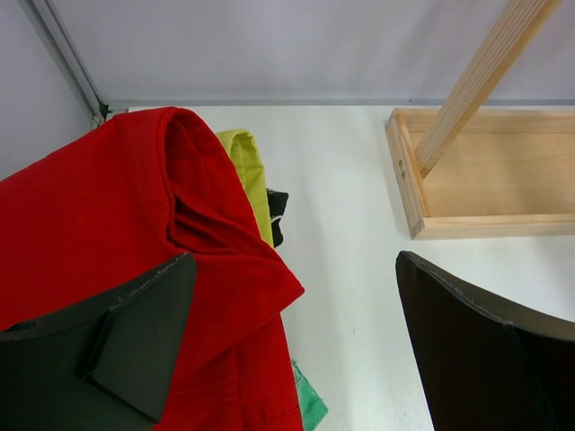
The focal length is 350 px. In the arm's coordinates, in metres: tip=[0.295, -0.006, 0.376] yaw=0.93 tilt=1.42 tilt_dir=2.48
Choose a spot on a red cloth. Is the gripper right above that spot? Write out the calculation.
Red cloth: at (146, 190)
Going straight down, the gripper lands at: (280, 335)
Error right in the picture ~ -0.097 m
Error up in the picture ~ 0.078 m
Picture right, in the arm's axes = (cos(yaw), sin(yaw)) = (cos(0.93), sin(0.93)) = (0.598, 0.802)
Picture up, in the arm's axes = (-sin(yaw), cos(yaw)) = (-0.802, 0.598)
Move = error right * picture right + error up * picture up = -0.097 * (0.598, 0.802) + 0.078 * (-0.802, 0.598) = (-0.121, -0.031) m
New position = tip + move = (0.295, -0.006) + (-0.121, -0.031) = (0.174, -0.037) m
Length of the move = sqrt((-0.121)**2 + (-0.031)**2) = 0.125 m
Lined up (within 0.02 m)? 0.125 >= 0.02, so no
